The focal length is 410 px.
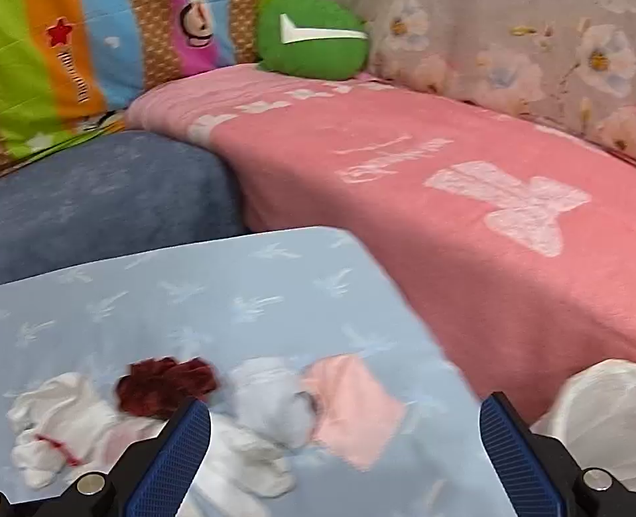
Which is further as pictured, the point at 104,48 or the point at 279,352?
the point at 104,48

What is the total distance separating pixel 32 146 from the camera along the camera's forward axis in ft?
2.49

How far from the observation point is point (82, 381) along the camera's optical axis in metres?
0.28

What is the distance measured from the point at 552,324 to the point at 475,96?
83.3 centimetres

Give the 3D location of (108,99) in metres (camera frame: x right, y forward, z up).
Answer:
(-0.532, 0.879, 0.407)

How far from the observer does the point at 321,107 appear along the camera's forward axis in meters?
0.86

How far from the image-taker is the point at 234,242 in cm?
50.6

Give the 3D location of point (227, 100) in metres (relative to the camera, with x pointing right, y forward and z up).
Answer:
(-0.216, 0.898, 0.375)

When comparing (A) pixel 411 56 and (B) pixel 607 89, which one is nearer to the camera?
(B) pixel 607 89

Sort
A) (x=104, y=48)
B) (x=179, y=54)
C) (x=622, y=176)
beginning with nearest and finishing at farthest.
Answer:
(x=622, y=176)
(x=104, y=48)
(x=179, y=54)

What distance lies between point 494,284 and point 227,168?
0.55m

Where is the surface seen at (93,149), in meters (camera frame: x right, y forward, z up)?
(-0.533, 0.841, 0.265)

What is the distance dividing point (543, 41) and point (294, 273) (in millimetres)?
871

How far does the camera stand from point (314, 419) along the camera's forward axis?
11.52 inches

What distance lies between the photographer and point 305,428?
0.28 meters

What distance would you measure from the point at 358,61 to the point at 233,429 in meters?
1.20

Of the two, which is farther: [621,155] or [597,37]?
[621,155]

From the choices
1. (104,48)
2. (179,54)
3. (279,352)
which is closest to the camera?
(279,352)

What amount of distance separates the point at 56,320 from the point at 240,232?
509mm

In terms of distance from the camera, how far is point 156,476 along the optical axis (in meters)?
0.08

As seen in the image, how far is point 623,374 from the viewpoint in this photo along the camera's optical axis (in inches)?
12.47

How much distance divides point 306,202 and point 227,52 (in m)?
0.74

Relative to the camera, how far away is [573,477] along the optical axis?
65 mm
